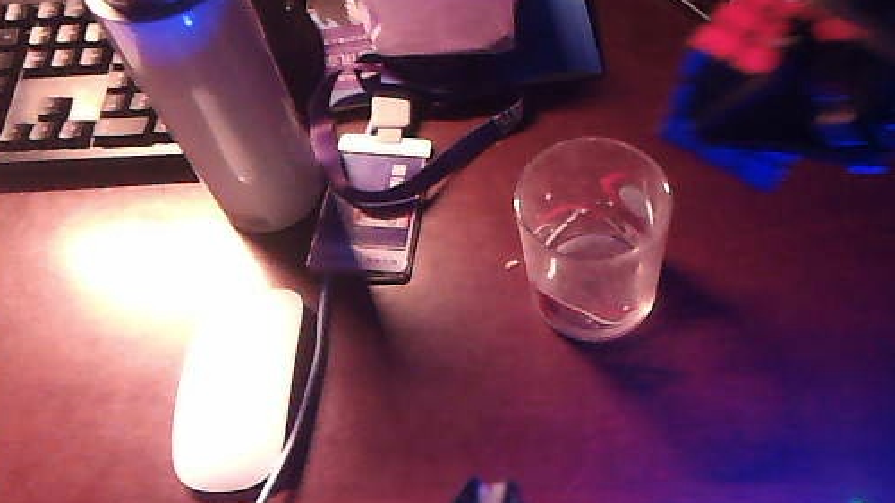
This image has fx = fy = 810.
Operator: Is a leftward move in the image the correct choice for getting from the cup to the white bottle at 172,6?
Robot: yes
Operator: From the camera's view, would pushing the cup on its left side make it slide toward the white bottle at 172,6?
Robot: no
